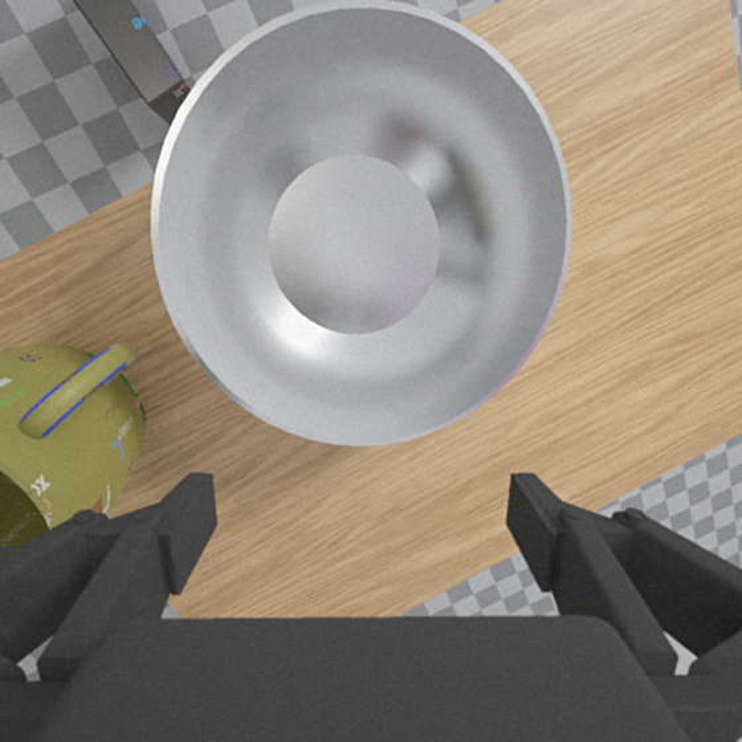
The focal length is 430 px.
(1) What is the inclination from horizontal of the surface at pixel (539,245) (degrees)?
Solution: 80
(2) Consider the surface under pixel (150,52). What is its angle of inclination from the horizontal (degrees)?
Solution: 0
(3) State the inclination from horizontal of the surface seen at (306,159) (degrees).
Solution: 33
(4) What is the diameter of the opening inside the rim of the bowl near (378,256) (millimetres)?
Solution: 162
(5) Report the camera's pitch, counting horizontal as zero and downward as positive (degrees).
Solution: 69
